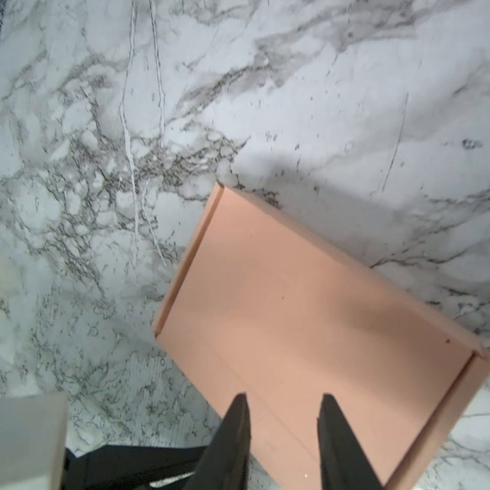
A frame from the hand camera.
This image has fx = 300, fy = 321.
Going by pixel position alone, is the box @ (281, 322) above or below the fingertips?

above

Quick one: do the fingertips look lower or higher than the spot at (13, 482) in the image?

higher

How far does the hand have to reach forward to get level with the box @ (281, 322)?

2.3 inches

